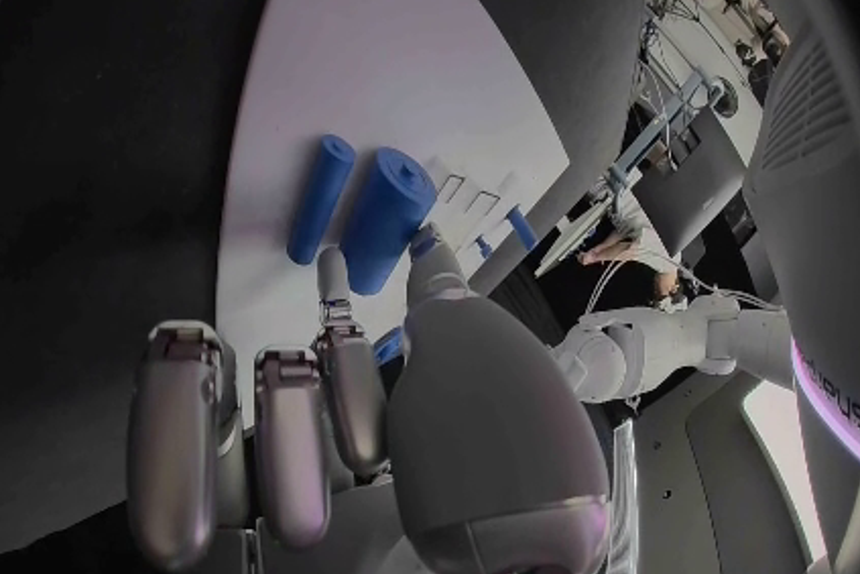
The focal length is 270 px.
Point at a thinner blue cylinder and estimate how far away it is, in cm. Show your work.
Position in the image: (322, 200)
Edge pixels: (299, 264), (341, 138)
Apparent span = √((341 - 299)² + (264 - 138)²) = 133 px
Real span ≈ 4.9 cm
Depth = focal length · real span / apparent span = 270 · 4.9 / 133 = 9.9 cm
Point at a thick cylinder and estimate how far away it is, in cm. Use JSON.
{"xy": [385, 218], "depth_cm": 11.8}
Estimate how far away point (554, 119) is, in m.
0.19
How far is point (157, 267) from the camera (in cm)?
8.9
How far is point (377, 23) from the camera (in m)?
0.07
